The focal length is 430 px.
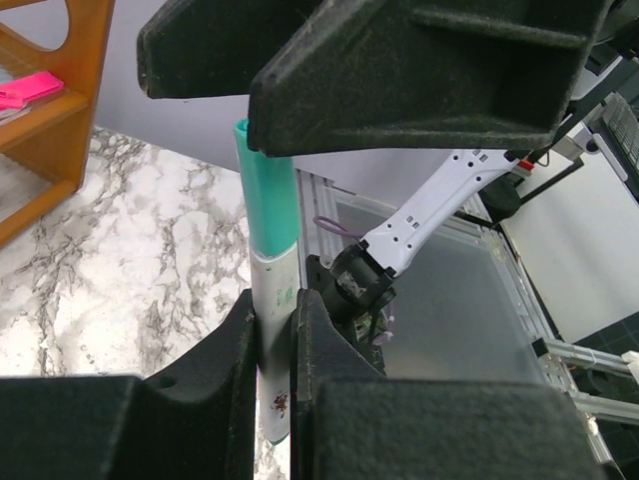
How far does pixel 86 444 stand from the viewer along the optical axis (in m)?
0.03

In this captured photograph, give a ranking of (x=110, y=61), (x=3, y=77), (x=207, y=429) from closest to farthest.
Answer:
(x=207, y=429) → (x=3, y=77) → (x=110, y=61)

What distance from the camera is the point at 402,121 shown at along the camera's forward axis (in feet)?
0.29

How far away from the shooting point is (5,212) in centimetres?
49.8

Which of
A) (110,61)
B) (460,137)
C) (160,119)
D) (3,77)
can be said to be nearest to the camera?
(460,137)

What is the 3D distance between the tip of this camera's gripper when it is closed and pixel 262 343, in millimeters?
29

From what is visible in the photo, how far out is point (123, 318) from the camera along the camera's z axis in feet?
1.61

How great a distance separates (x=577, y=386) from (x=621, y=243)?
5.504 ft

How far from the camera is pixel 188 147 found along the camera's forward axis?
2.489 feet

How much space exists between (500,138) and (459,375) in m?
0.68

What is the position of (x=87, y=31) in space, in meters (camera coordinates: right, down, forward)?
(-0.228, -0.205, 0.415)

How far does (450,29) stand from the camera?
0.278 ft

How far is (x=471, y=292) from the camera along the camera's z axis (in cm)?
88.3

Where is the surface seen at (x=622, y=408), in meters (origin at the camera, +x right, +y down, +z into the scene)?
(0.577, 0.321, 0.837)

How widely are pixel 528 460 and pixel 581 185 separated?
280.9 centimetres

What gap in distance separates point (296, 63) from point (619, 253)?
8.454 ft

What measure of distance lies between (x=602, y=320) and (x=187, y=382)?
8.349ft

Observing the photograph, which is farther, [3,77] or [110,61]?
[110,61]

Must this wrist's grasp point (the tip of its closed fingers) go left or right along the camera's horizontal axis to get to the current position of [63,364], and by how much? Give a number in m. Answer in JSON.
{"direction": "left", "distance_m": 0.250}

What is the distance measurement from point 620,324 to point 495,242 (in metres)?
1.35

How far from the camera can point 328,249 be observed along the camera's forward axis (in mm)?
748

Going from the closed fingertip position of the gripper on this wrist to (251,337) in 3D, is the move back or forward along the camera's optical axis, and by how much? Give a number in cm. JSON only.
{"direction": "back", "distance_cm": 4.2}

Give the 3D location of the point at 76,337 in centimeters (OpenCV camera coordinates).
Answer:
(-26.3, 10.5, 45.3)

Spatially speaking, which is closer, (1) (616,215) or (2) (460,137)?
(2) (460,137)

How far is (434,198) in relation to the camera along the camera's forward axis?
1.688 feet

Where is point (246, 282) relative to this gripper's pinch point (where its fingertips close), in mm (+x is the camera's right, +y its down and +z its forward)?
(-92, 41, 470)

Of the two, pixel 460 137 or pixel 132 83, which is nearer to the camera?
pixel 460 137
